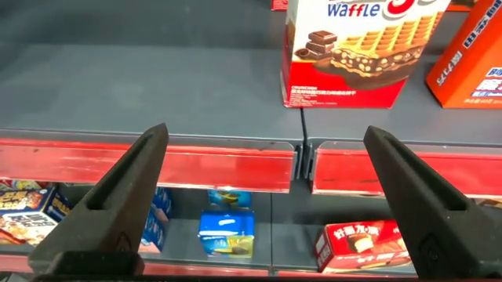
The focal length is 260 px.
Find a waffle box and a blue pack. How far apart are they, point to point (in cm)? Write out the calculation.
Waffle box: pixel (356, 40), depth ≈ 17.4 cm
Blue pack: pixel (227, 226), depth ≈ 43.4 cm
Gap in the image plane ≈ 24.0 cm
Depth gap = 43.4 - 17.4 = 26.0 cm
Total distance = sqrt(gap in the image plane^2 + depth gap^2) = sqrt(24.0^2 + 26.0^2) = 35.4 cm
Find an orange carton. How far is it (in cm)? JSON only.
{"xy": [464, 77], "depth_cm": 20.0}
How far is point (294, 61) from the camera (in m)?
0.19
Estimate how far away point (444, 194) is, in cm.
8.3
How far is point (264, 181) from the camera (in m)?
0.21
